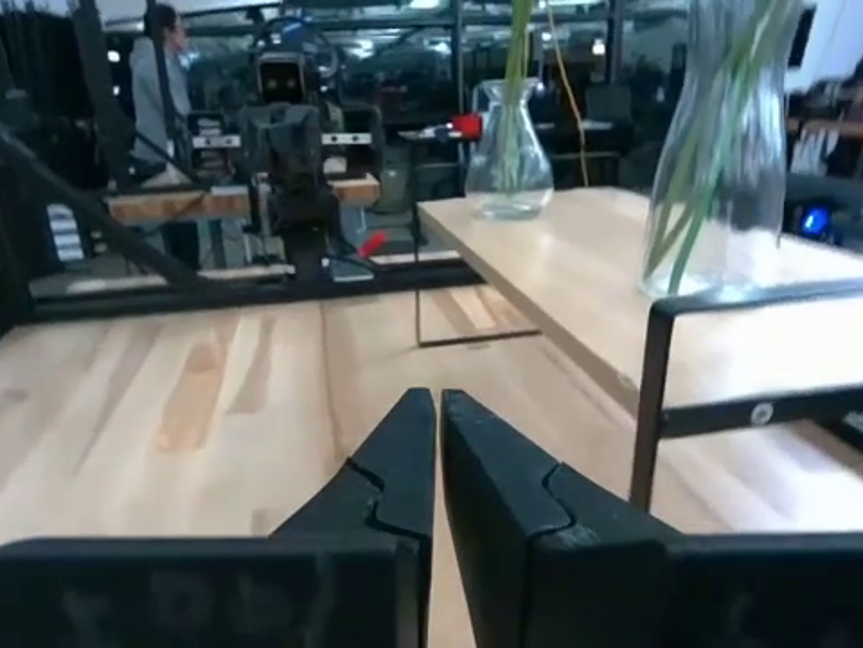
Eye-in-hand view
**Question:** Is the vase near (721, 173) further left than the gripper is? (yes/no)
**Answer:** no

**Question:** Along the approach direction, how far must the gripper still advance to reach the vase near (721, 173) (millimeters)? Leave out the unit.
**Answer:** 149

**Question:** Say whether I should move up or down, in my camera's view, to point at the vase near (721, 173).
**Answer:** up

